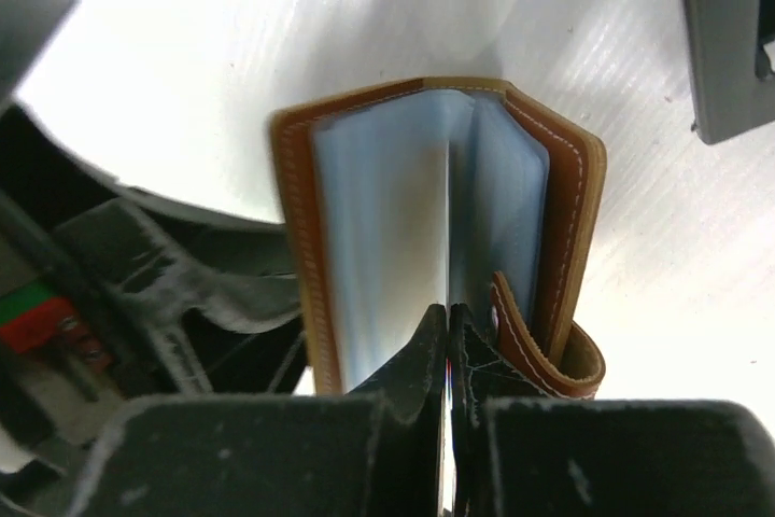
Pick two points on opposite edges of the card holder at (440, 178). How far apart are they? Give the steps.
True size ≈ 7.3 cm
Opposite edges: (290, 236), (590, 237)
Size in the image = √((590 − 290)² + (237 − 236)²) = 300 px
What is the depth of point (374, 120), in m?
0.126
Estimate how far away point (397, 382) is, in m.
0.084
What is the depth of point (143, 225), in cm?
7.1
